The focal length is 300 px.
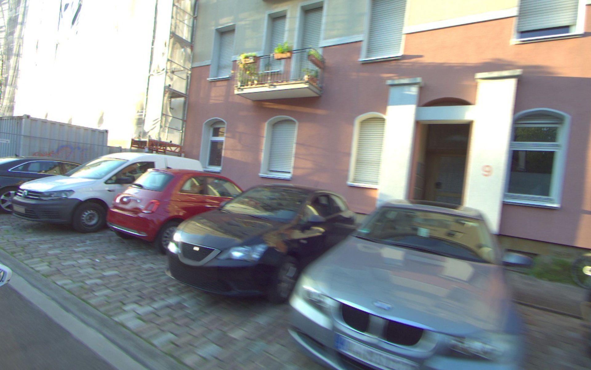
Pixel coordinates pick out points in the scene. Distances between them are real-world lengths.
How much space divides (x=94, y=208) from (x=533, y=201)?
381 inches

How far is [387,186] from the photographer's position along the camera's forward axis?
8065 millimetres

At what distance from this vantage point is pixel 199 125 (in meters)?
12.5

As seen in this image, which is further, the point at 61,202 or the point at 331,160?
the point at 331,160

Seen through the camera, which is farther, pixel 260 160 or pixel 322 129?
pixel 260 160

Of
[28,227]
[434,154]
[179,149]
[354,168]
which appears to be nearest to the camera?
[28,227]

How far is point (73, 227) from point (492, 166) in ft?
30.2

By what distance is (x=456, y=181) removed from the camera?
9.38m

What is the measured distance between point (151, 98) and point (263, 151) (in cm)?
517

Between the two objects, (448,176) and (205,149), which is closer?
(448,176)

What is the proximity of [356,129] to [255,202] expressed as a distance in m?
5.36

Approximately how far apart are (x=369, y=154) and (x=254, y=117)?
4432 mm

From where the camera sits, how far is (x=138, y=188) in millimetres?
5671

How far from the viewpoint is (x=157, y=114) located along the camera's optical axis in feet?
43.3

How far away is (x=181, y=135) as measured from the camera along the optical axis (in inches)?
506

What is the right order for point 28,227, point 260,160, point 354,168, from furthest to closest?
point 260,160 → point 354,168 → point 28,227

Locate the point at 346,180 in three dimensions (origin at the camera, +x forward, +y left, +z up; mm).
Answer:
(8972, -1465, 356)

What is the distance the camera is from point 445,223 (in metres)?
4.73

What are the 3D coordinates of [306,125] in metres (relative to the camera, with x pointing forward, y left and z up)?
(9.76, -0.30, 2.08)

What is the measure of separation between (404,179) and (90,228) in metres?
7.35

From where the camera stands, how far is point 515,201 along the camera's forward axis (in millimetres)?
6751

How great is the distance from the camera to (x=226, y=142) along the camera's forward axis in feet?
38.2

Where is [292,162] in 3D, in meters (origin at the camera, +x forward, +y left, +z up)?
(10.26, 0.15, 0.99)
